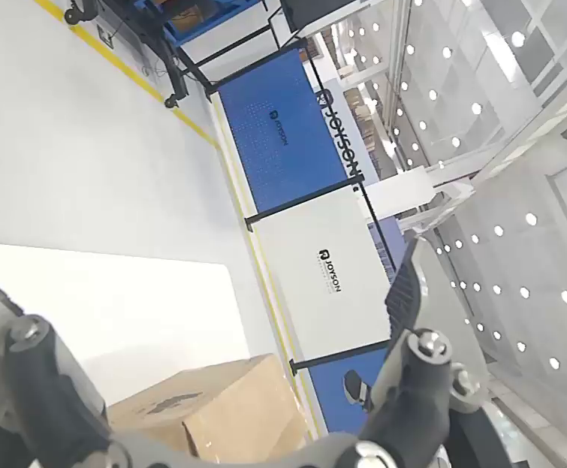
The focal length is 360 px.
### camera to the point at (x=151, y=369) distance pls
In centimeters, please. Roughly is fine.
roughly 50 cm

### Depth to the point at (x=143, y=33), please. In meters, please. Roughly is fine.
roughly 2.32 m

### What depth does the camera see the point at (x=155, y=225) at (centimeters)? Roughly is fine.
roughly 180 cm

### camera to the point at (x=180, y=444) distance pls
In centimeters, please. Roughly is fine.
roughly 27 cm

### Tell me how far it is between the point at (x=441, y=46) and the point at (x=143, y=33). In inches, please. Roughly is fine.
roughly 219 in

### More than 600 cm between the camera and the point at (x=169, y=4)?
no

